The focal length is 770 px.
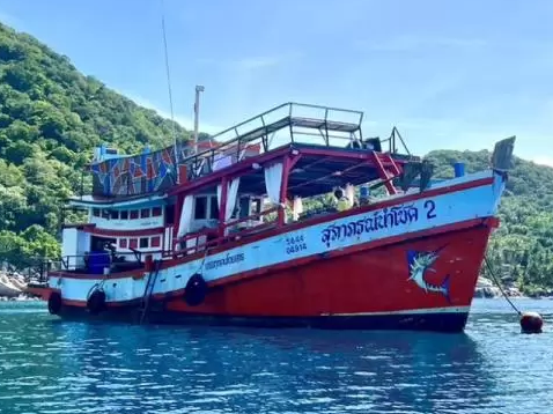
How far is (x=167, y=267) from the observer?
35.0 meters

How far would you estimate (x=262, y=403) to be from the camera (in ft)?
48.6

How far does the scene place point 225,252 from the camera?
31879 mm

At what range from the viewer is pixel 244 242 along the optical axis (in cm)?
3079

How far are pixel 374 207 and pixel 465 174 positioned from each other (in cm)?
370

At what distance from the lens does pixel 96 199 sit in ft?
142

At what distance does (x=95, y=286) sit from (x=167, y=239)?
4.53m

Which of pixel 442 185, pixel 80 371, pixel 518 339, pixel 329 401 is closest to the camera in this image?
pixel 329 401

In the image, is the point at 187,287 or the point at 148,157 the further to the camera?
the point at 148,157

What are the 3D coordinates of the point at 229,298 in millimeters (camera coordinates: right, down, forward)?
(-1910, 3824, 31884)

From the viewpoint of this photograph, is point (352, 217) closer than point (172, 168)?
Yes

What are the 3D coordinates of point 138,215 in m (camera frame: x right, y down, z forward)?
(-7.36, 0.49, 41.45)

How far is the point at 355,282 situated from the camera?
28.4 metres

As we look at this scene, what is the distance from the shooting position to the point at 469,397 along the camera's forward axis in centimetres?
1540

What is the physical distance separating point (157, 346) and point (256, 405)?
12116 mm

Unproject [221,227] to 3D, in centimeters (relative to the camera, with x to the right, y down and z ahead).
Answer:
(-233, 89, 3309)

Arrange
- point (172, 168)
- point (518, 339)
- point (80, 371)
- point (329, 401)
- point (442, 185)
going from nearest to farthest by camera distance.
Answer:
point (329, 401), point (80, 371), point (442, 185), point (518, 339), point (172, 168)

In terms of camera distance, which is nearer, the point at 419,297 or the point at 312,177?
the point at 419,297

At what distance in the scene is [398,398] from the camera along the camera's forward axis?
15173 millimetres

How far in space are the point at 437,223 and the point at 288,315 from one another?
714 centimetres

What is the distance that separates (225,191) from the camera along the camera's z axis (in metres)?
33.9

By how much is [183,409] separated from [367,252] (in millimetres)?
14521

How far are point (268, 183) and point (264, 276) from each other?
3913 millimetres
